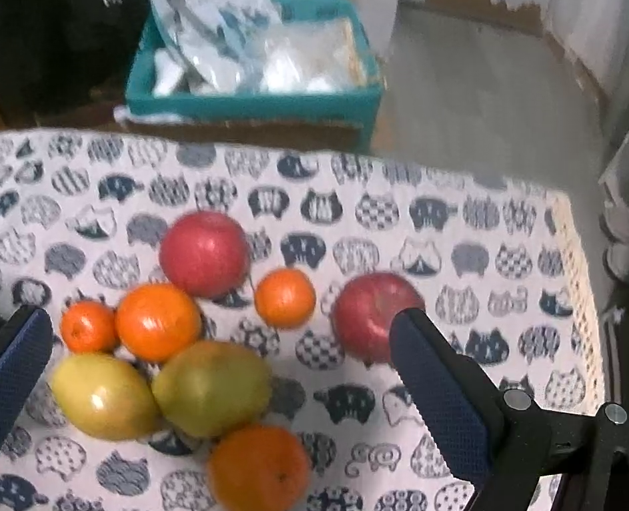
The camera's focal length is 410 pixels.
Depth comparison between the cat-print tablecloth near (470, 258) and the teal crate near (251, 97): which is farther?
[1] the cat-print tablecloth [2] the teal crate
2
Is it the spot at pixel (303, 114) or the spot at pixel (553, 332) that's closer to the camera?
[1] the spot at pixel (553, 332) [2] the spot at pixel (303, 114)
1
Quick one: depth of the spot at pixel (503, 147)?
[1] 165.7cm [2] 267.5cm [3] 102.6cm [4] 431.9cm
3
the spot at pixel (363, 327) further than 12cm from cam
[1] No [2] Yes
2
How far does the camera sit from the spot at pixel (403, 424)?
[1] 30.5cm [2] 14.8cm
1
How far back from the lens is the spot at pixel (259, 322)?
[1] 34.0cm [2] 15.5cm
1
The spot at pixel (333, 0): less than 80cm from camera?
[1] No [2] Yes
2
